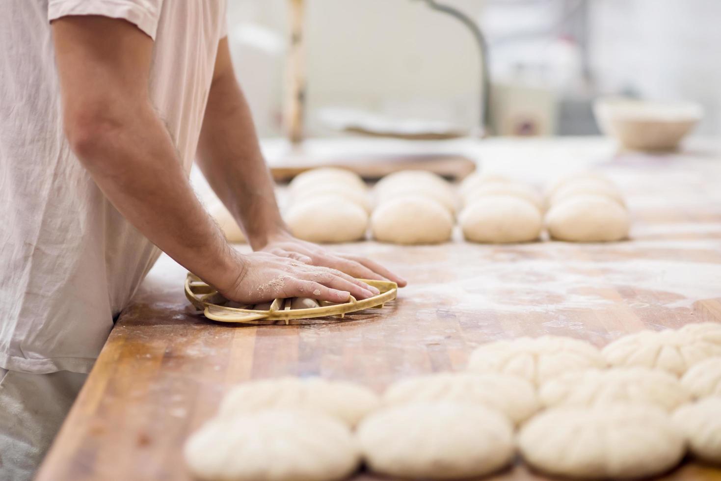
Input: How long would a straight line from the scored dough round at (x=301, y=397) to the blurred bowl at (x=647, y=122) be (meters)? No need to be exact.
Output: 1.8
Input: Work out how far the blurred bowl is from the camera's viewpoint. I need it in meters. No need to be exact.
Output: 2.8
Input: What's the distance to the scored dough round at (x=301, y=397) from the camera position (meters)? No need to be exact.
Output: 1.2
